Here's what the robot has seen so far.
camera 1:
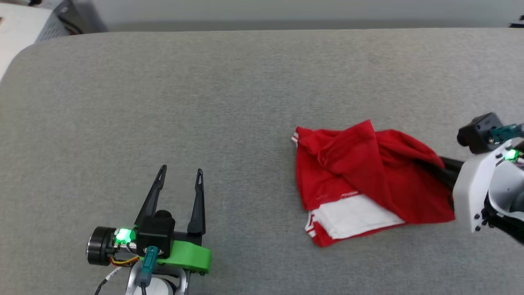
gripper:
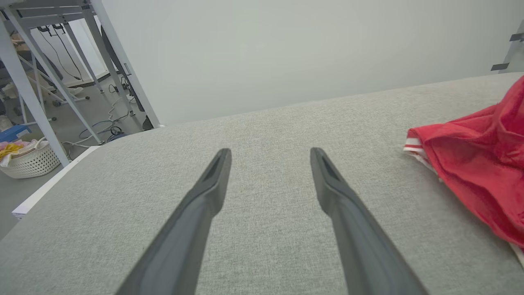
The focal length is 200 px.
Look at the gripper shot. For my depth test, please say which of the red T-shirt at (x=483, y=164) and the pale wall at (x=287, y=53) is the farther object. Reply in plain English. That would be the pale wall.
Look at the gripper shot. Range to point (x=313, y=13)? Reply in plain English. That's 52.2cm.
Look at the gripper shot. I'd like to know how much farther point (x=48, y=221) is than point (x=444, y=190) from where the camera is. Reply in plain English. The gap is 5.9cm.
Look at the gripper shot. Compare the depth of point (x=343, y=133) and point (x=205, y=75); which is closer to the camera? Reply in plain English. point (x=343, y=133)
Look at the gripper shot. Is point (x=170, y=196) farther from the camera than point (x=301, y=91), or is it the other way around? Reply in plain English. Point (x=301, y=91) is farther.
